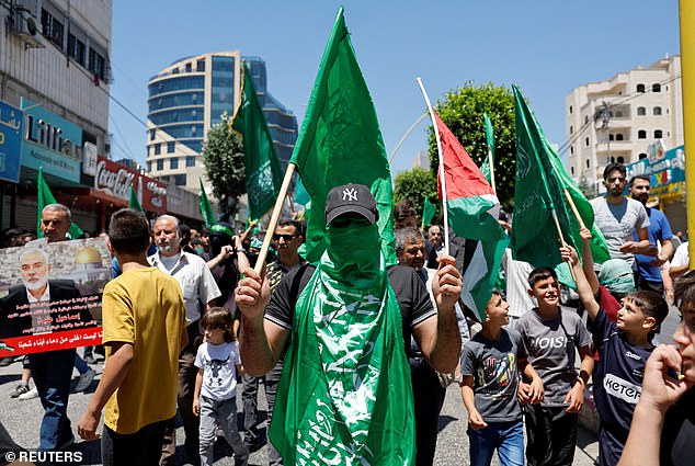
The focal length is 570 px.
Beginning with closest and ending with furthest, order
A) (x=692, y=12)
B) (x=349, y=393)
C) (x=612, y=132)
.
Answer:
(x=349, y=393) < (x=692, y=12) < (x=612, y=132)

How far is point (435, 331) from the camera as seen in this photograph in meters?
2.54

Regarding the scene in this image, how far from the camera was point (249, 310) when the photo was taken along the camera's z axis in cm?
223

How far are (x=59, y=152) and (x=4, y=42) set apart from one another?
5.45 m

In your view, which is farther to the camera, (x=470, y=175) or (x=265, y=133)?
(x=265, y=133)

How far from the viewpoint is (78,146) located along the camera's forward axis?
16.9 m

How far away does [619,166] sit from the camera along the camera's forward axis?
4.92m

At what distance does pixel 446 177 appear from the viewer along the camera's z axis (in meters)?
3.71

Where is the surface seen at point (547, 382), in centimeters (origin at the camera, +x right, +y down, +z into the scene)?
(135, 101, 384)

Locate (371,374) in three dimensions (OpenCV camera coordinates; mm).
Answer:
(102, 610, 2451)

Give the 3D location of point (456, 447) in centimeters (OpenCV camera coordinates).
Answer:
(99, 194, 514)

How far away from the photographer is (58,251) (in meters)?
5.06

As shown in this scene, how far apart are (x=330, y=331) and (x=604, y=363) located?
5.89ft

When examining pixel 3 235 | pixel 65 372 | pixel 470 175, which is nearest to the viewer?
pixel 470 175

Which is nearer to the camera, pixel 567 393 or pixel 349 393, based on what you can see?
pixel 349 393

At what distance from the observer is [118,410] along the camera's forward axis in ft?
10.5

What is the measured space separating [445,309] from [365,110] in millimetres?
1353

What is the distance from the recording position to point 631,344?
321 cm

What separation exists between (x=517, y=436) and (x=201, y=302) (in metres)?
2.89

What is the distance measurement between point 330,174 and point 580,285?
6.08 ft

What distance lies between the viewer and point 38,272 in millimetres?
5062

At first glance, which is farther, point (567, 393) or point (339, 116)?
point (567, 393)

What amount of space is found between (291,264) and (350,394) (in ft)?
8.75
